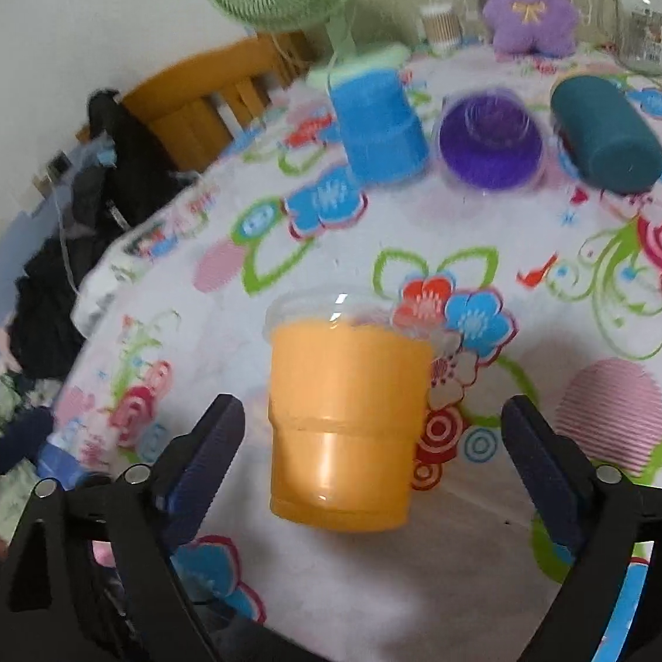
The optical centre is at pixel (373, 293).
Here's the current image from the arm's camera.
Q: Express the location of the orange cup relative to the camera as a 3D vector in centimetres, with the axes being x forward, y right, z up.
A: (11.1, -0.7, -2.5)
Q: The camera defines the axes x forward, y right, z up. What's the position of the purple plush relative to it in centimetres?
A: (32.8, 23.0, 36.8)
